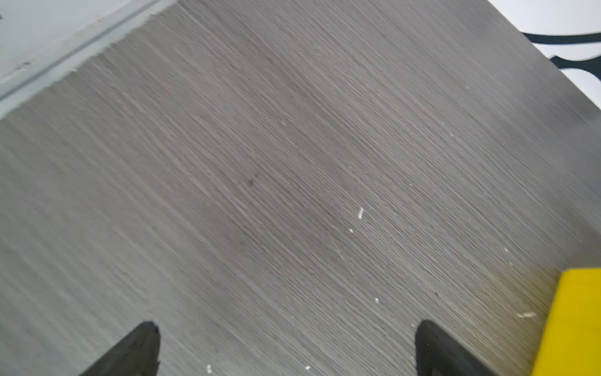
Report the depth value at point column 35, row 91.
=> 7.2 in.
Report the depth value at point column 443, row 367.
=> 3.2 in.
Report the depth value at point column 322, row 215.
=> 8.9 in.
Report the depth value at point column 263, row 142.
=> 9.0 in.
Report the depth value at point column 484, row 295.
=> 10.1 in.
Report the depth value at point column 425, row 209.
=> 10.4 in.
Estimate depth: point column 413, row 143.
=> 11.2 in.
